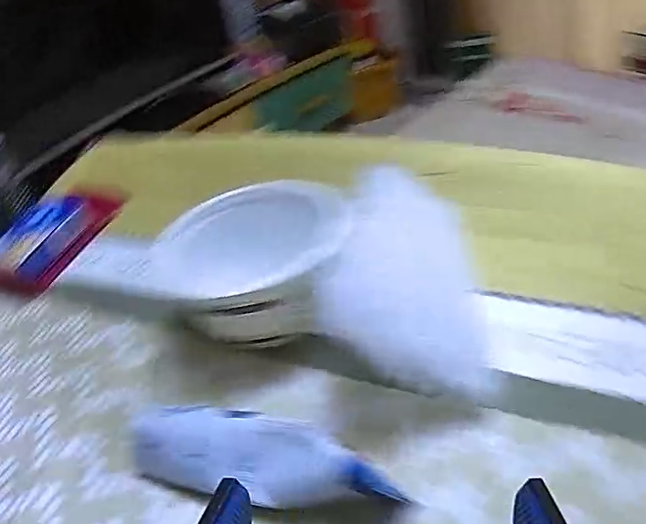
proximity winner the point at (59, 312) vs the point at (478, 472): The point at (478, 472).
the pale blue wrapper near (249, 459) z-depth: 201 mm.
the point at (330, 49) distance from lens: 2040 mm.
